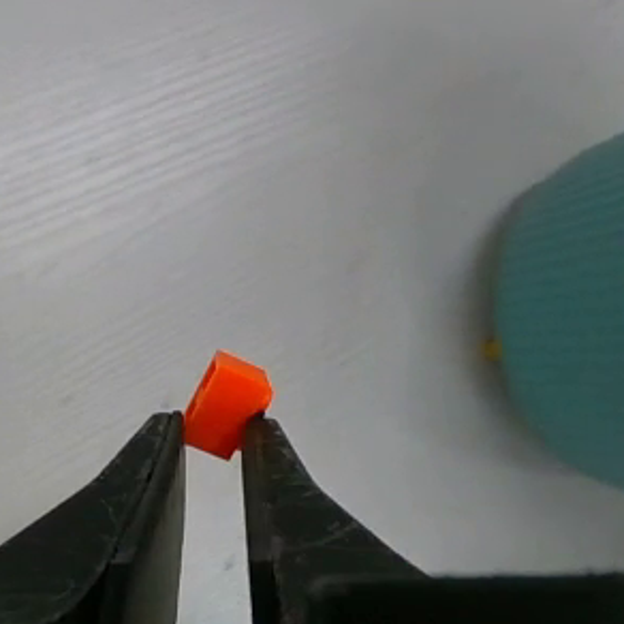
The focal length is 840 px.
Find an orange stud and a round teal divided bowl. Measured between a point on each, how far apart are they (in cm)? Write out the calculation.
Orange stud: pixel (234, 390), depth ~ 14.6 cm
Round teal divided bowl: pixel (590, 293), depth ~ 27.6 cm
Gap across the image ~ 11.9 cm
Depth gap = 27.6 - 14.6 = 13.0 cm
Total distance = sqrt(gap across the image**2 + depth gap**2) = sqrt(11.9**2 + 13.0**2) = 17.6 cm
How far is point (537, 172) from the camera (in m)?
0.359
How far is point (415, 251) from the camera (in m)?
0.338
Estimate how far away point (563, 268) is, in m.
0.291
